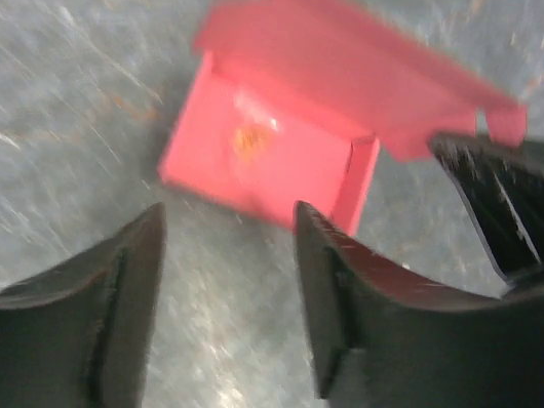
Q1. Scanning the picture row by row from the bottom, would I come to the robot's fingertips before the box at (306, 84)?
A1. yes

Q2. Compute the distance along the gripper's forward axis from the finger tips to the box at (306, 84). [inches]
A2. 4.1 inches

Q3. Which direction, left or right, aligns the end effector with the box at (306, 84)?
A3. right

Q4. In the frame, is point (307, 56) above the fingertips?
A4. yes

